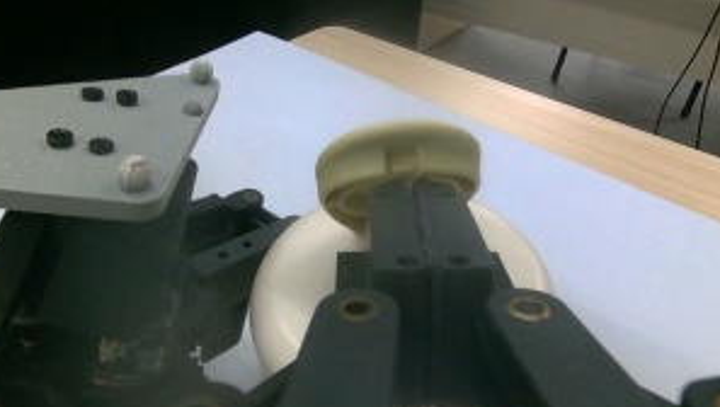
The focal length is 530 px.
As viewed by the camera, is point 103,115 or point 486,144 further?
point 486,144

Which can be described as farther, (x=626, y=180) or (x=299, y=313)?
(x=626, y=180)

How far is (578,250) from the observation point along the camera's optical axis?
28.9 centimetres

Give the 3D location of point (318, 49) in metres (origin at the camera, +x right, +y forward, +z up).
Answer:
(-0.043, 0.552, 0.163)

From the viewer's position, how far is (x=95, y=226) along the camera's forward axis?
0.104 m

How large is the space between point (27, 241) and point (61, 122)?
2.5 centimetres

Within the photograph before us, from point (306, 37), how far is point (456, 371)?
1.796ft

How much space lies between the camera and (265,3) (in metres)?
0.936

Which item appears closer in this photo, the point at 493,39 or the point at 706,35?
the point at 706,35

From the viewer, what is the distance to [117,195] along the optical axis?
84mm

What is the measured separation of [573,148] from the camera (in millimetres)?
399

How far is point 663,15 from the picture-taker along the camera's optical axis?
1243 millimetres

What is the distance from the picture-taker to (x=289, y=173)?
357 millimetres

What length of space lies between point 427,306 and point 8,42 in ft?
2.431

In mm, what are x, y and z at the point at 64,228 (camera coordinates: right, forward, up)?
(-59, 105, -5)

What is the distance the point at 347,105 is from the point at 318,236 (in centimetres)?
30.0

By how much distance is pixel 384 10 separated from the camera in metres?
1.228
